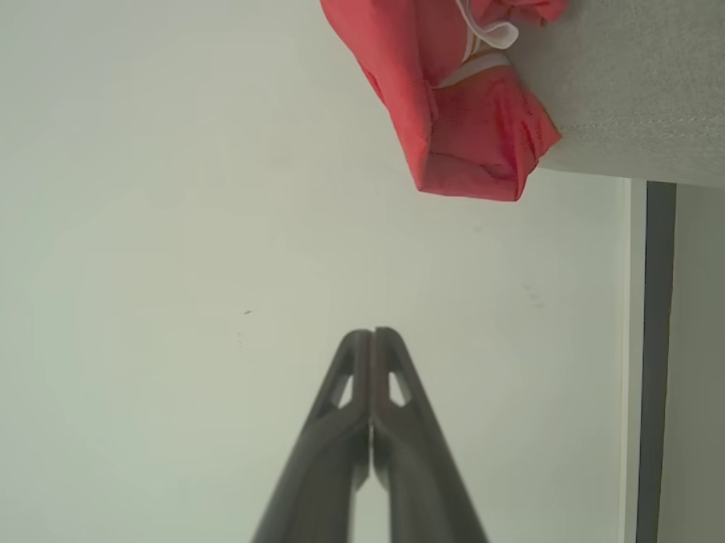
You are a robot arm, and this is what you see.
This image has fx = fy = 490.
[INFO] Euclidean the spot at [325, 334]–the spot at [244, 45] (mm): 341
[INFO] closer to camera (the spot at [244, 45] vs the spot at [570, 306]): spot at [244, 45]
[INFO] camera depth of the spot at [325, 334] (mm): 633
